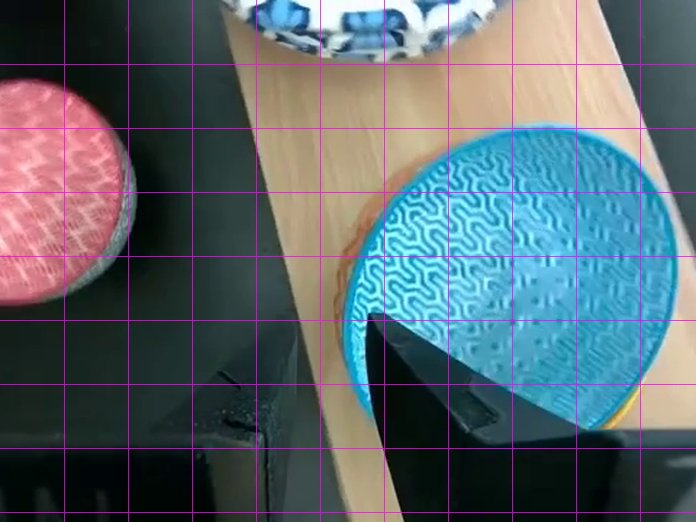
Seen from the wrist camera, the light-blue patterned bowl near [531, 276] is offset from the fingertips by 8.9cm to the right.
